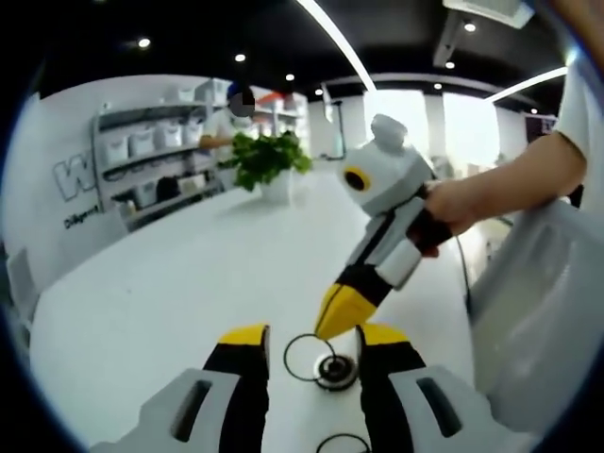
<question>I need to know: is the wheel seen at (337, 371) over 30 cm from the camera?</question>
<answer>no</answer>
<question>Looking at this photo, what's the depth of the point at (254, 177)? I need it in cm.</question>
<answer>73.3 cm</answer>
<question>Work out how far the point at (464, 144) is from the camera's viewpoint. I need it in cm.</question>
<answer>337.5 cm</answer>
<question>Which one's nearer, the point at (351, 74) or the point at (349, 108)?</question>
<answer>the point at (351, 74)</answer>
<question>Answer this for the image: the point at (331, 401) closer to the camera than the point at (136, 213)?</question>
<answer>yes</answer>
